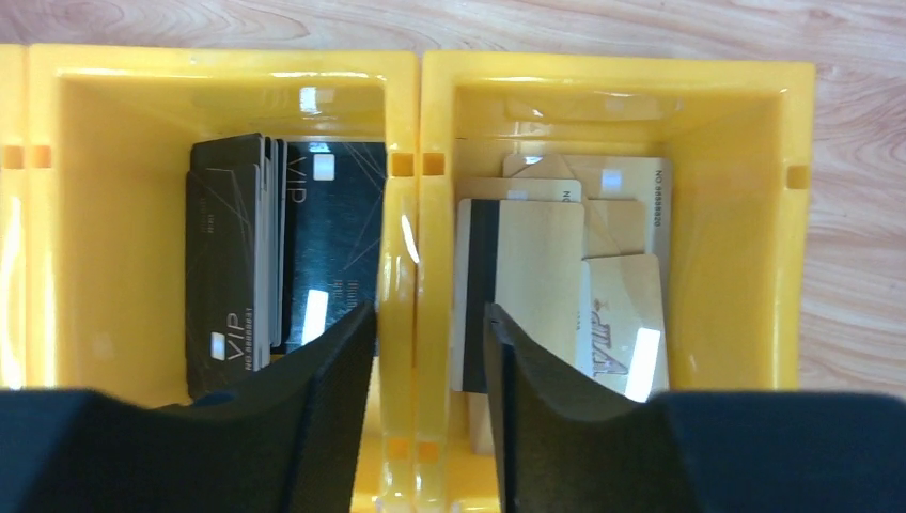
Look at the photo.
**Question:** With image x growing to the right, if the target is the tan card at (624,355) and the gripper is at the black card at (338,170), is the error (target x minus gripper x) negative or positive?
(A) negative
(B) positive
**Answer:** (B) positive

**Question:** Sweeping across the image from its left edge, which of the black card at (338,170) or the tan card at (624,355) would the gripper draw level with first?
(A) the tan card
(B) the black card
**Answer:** (B) the black card

